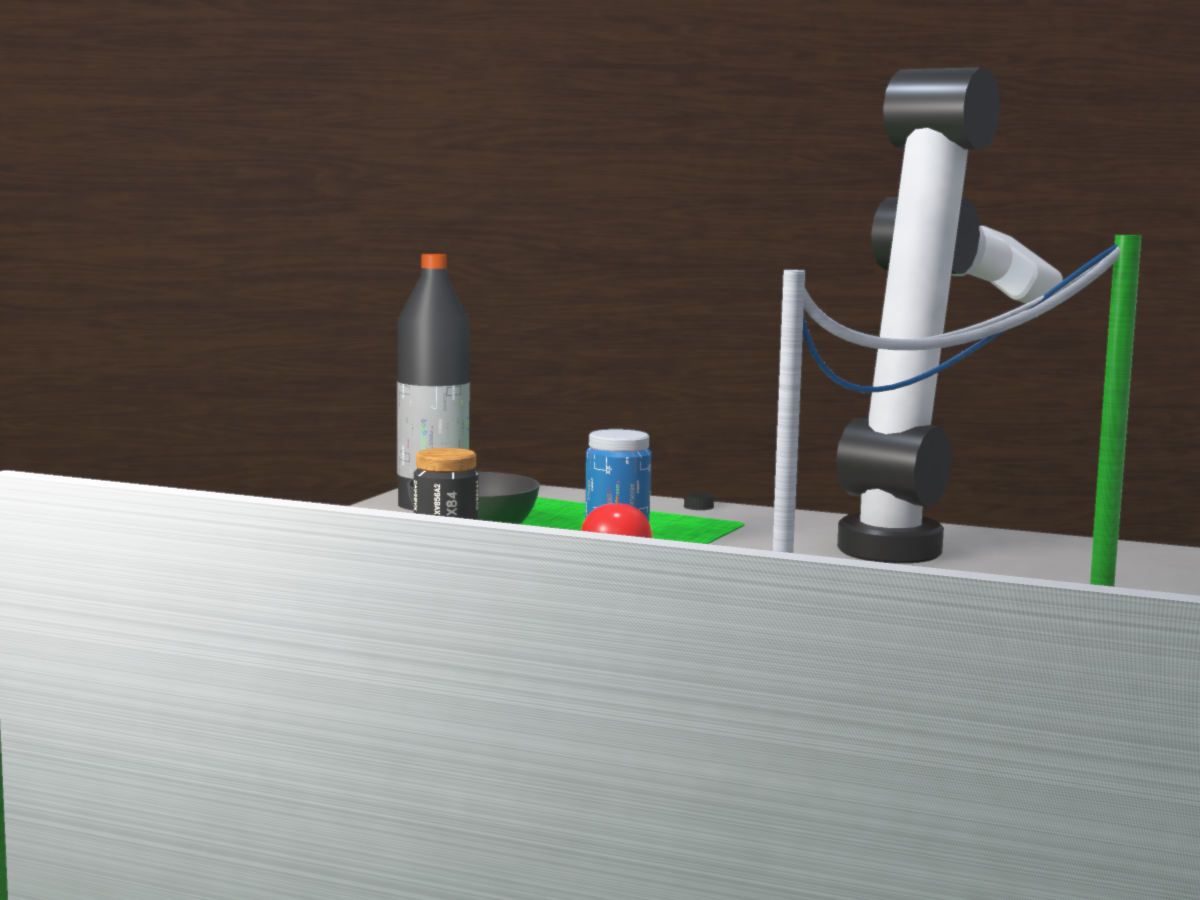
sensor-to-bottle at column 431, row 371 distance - 1.95 m
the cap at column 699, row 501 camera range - 2.02 m
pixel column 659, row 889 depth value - 1.25 m
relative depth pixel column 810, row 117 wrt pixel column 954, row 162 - 2.63 m
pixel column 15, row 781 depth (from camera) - 1.46 m
